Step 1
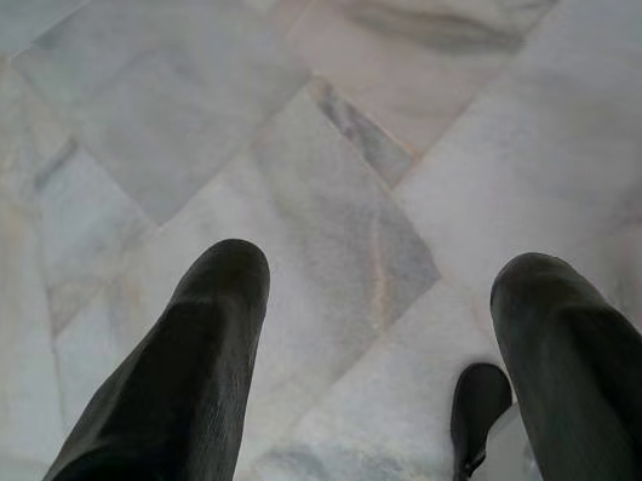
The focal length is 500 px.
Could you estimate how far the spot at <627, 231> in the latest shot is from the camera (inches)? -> approx. 24.1 inches
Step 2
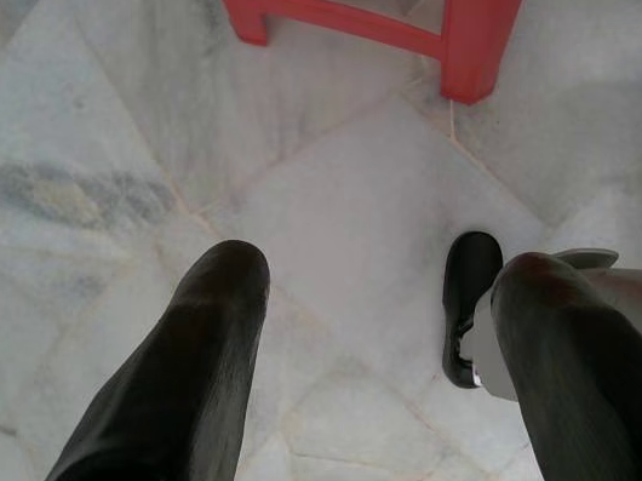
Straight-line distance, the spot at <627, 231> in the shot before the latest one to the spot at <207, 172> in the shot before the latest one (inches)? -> approx. 22.5 inches
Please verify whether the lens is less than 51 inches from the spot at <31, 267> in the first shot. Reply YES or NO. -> YES
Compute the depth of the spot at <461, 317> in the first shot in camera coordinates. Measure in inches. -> approx. 24.6 inches
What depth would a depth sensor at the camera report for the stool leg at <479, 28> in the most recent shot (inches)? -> approx. 16.8 inches
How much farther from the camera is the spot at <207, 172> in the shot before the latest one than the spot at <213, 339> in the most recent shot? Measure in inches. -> 25.6 inches
